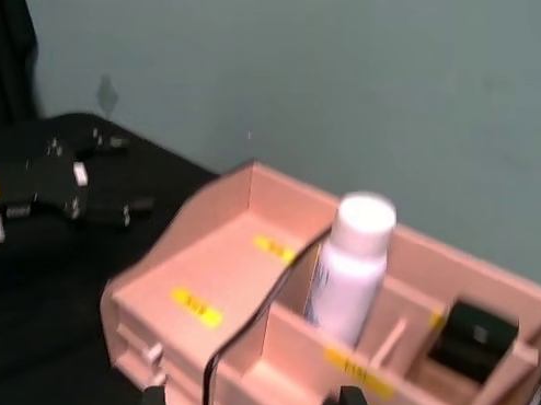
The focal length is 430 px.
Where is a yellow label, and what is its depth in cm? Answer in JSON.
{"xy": [209, 316], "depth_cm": 32.9}
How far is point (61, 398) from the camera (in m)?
0.36
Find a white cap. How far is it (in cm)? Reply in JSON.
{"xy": [365, 220], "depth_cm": 25.1}
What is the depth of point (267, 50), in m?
0.53
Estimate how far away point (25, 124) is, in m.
0.78
